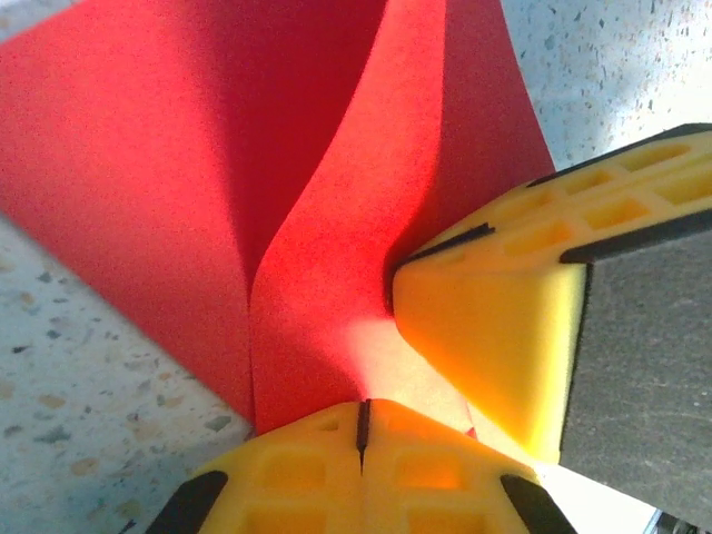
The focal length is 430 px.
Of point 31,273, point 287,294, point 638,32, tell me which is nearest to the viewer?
point 31,273

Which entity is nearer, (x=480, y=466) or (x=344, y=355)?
(x=480, y=466)

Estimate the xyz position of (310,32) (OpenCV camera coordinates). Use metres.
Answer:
(-0.007, -0.037, 0.068)

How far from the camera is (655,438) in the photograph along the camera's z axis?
6.3 cm

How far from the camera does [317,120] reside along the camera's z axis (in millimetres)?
72

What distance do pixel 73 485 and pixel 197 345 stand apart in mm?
25

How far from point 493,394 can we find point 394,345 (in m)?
0.028

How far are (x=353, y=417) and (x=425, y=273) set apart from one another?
1.19 inches

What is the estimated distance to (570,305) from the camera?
5.9 centimetres

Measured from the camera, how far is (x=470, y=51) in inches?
3.58

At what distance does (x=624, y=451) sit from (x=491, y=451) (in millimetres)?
20

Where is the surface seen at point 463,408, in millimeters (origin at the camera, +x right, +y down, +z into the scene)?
(29, 38, 117)

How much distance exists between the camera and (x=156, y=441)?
67 mm

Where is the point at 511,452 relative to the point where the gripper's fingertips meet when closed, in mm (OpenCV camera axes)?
(49, 26, 46)

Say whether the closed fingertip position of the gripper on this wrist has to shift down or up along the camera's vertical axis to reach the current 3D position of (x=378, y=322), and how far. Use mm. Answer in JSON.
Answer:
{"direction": "up", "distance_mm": 23}

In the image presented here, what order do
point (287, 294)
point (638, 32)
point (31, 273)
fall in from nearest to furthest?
point (31, 273), point (287, 294), point (638, 32)

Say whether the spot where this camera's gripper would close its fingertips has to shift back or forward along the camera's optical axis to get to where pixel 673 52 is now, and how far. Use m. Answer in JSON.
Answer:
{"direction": "forward", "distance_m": 0.062}

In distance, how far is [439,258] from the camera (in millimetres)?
81

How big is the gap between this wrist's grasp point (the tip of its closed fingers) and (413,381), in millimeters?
17

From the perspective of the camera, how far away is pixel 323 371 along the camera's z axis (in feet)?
0.277

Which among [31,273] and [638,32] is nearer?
[31,273]

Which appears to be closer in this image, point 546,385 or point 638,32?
point 546,385

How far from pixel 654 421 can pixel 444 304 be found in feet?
0.114

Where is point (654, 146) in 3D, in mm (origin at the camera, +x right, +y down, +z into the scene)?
(59, -24, 84)

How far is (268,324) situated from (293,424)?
0.76 inches

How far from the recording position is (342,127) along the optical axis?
0.245 ft

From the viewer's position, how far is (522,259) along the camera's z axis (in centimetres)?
6.6
